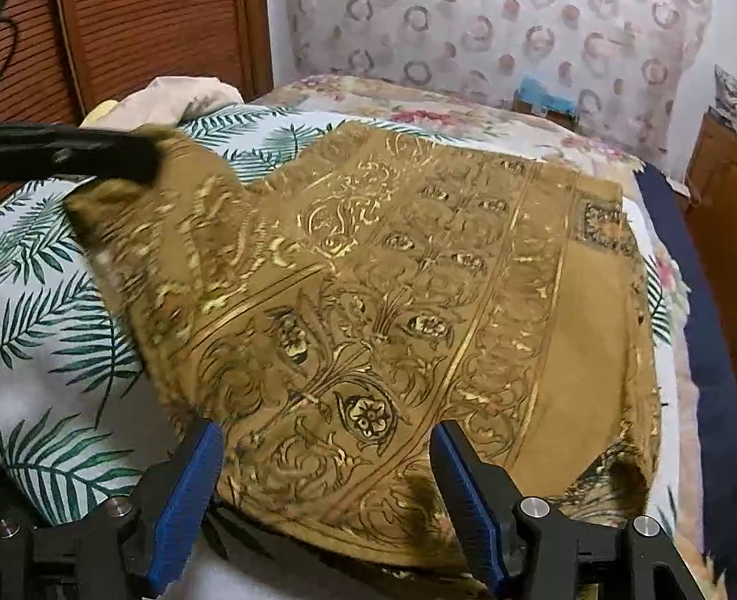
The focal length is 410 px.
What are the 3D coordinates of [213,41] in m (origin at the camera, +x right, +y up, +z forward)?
(-0.462, 0.829, 1.053)

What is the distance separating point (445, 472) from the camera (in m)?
0.10

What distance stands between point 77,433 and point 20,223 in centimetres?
27.3

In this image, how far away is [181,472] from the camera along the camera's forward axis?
8.1 cm

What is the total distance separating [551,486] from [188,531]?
117mm

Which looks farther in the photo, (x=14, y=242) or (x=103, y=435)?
(x=14, y=242)

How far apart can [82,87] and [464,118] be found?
1.09 m

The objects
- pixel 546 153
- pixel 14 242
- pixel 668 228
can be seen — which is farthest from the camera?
pixel 546 153

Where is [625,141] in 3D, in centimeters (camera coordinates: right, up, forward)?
(131.0, 80.6, 168.1)

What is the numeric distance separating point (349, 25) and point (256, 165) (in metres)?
2.04

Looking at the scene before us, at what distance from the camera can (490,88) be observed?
1831 millimetres

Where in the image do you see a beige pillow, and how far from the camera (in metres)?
[171,97], 0.421 metres

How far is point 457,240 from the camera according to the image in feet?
0.77

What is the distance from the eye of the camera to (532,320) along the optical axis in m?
0.19

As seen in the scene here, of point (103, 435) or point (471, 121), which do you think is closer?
point (103, 435)

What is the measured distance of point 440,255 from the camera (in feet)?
0.73

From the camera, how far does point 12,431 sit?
146 mm

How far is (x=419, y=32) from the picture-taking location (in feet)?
5.79
